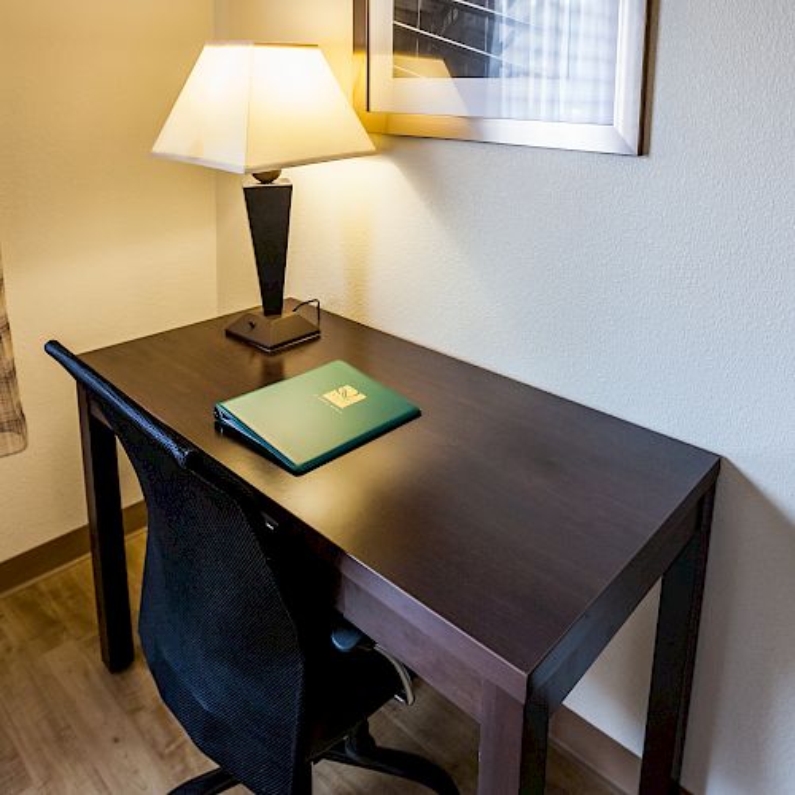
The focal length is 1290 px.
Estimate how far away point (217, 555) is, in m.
1.86
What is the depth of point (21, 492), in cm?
285.6
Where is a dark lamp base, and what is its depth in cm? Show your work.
Location: (272, 329)
Opposite edges: (226, 329), (318, 331)
Size in pixels = sqrt((318 - 226)^2 + (331 - 329)^2) = 92 px
Actual size ≈ 17.9 cm
Distance from the camera = focal length * actual size / size in pixels = 1290 * 17.9 / 92 = 251.0 cm
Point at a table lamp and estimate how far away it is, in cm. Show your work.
Location: (261, 143)
Opposite edges: (252, 42), (277, 347)
Size in pixels = sqrt((277 - 252)^2 + (347 - 42)^2) = 306 px
Actual size ≈ 54.6 cm
Distance from the camera = focal length * actual size / size in pixels = 1290 * 54.6 / 306 = 230.2 cm
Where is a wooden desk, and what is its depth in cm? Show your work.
Location: (452, 528)
Opposite edges: (85, 356), (695, 628)
Size in pixels = sqrt((695 - 85)^2 + (628 - 356)^2) = 668 px
Actual size ≈ 102.2 cm
Distance from the camera = focal length * actual size / size in pixels = 1290 * 102.2 / 668 = 197.4 cm
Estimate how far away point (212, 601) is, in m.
1.93
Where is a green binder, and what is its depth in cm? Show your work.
Location: (315, 414)
Opposite edges: (221, 425), (415, 406)
Size in pixels = sqrt((415 - 221)^2 + (425 - 406)^2) = 195 px
Actual size ≈ 32.8 cm
Distance from the camera = focal length * actual size / size in pixels = 1290 * 32.8 / 195 = 217.0 cm
